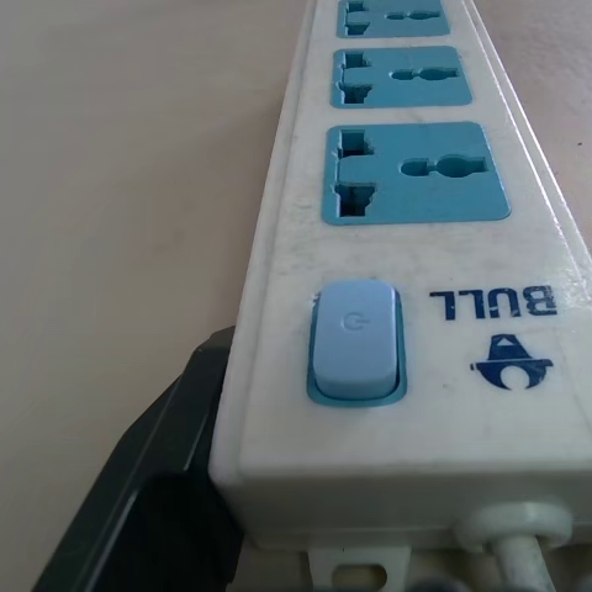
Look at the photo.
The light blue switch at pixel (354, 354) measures 11mm across.
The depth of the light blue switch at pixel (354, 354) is 62mm.
